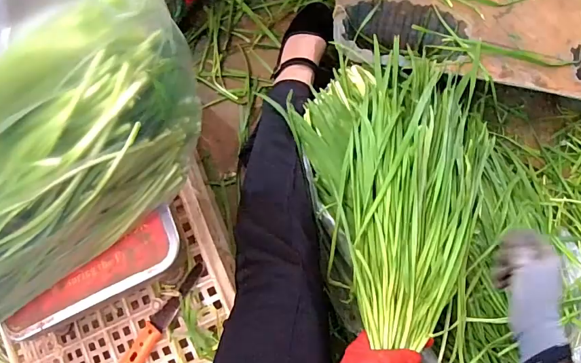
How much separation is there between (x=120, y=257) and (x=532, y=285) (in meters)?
0.448

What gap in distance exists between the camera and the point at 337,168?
59.2 centimetres

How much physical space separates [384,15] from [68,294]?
0.682 m

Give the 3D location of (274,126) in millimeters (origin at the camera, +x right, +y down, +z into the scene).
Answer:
(-24, -82, 614)

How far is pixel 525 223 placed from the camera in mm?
625

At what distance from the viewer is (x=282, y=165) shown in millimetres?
585

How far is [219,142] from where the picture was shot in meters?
0.750

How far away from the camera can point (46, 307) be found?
0.430 metres

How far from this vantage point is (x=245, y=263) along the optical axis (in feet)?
1.739

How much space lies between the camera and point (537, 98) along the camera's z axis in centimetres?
77.2

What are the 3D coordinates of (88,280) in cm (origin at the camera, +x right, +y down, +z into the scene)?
(-24.2, 10.7, 44.0)

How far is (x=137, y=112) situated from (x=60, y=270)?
0.728 feet

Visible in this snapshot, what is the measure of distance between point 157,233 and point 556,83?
27.94 inches

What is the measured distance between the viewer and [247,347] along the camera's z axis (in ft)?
1.485

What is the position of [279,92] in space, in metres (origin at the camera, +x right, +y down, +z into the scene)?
(-0.020, -0.142, 0.659)

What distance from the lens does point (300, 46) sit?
2.270ft
